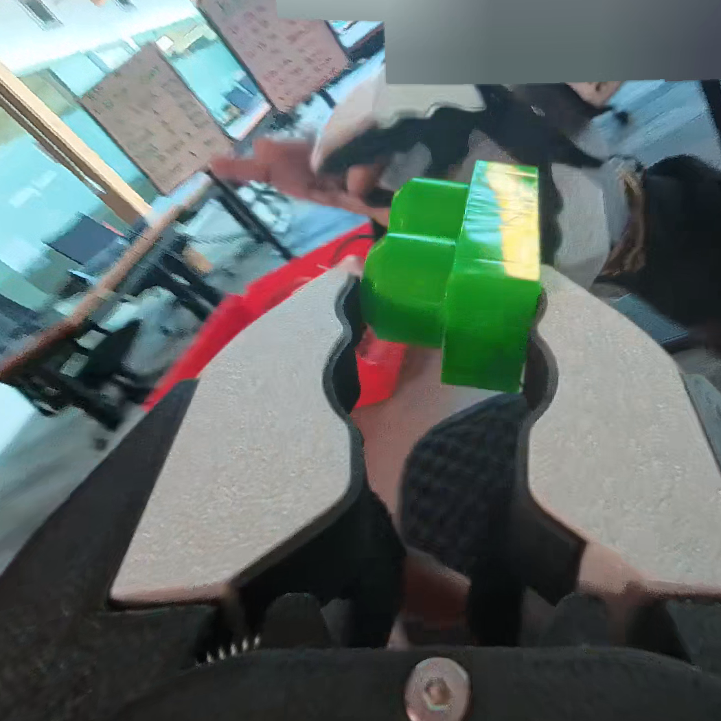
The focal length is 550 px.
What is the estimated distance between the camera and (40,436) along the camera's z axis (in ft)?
15.071

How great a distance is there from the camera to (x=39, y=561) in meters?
0.074

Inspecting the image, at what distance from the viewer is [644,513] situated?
0.219ft

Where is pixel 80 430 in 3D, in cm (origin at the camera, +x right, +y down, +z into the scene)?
(-177.2, 42.0, 401.3)

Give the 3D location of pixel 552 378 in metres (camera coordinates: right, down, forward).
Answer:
(0.033, 0.002, 0.089)

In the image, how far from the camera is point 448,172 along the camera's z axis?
8.55 inches

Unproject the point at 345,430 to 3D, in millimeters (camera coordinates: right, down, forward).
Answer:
(-1, 10, 84)

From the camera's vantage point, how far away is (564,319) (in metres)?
0.100

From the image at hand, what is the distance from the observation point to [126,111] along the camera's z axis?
150.4 centimetres

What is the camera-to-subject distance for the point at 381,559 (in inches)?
12.40

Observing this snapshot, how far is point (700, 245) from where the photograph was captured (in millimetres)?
302

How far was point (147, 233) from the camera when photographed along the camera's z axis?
2969 mm
